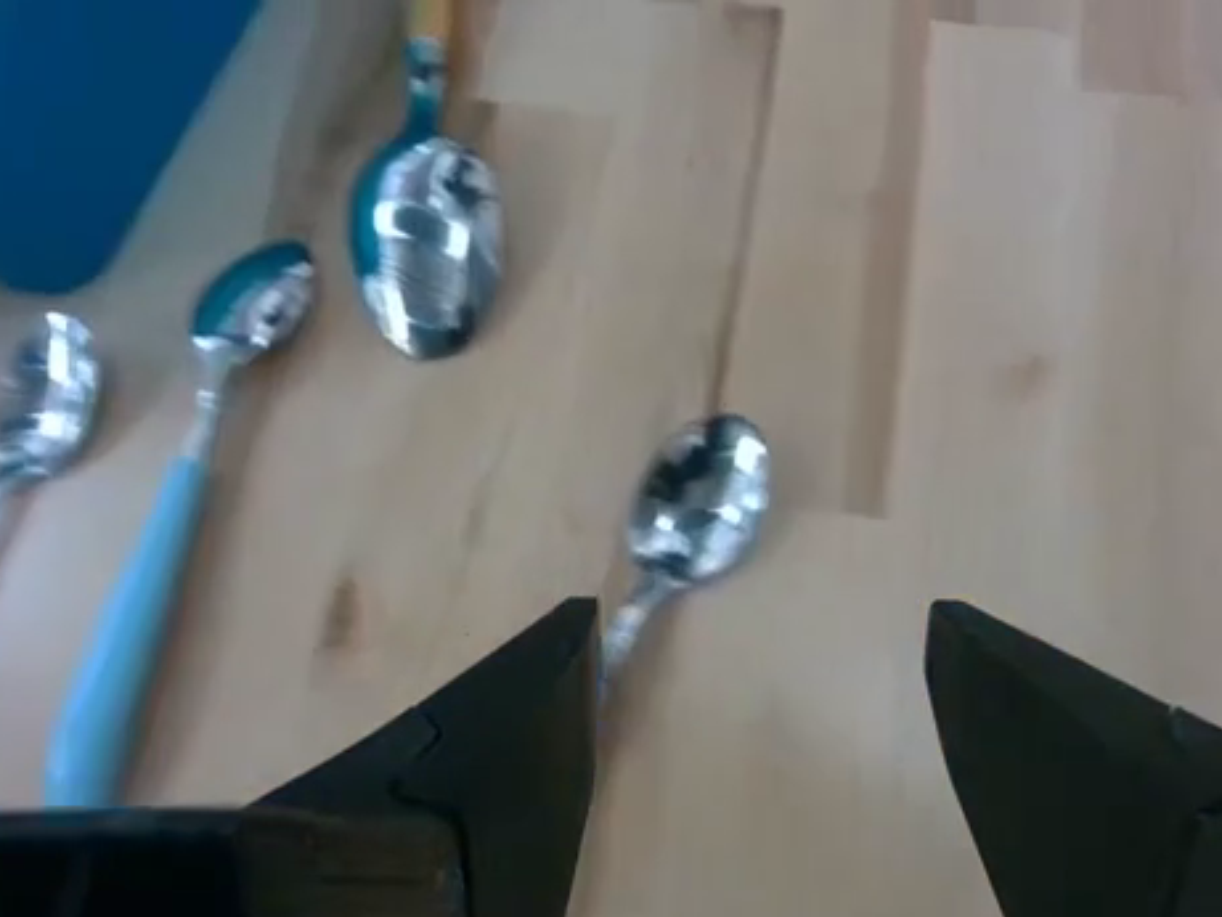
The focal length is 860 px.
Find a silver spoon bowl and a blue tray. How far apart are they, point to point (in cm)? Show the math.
Silver spoon bowl: pixel (703, 496), depth ≈ 20.3 cm
Blue tray: pixel (22, 120), depth ≈ 20.2 cm
Gap in the image plane ≈ 18.6 cm
Depth gap = 20.3 - 20.2 = 0.1 cm
Straight-line distance = √(gap in the image plane² + depth gap²) = √(18.6² + 0.1²) = 18.6 cm
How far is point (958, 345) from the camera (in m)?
0.221
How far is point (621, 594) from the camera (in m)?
0.206
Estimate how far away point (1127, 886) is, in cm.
6.6
